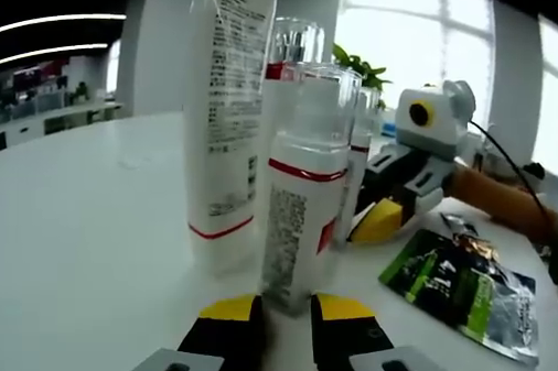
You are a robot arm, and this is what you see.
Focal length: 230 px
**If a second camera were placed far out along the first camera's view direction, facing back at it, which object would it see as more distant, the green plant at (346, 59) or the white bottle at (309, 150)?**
the white bottle

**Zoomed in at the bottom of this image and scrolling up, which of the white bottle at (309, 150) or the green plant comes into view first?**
the white bottle

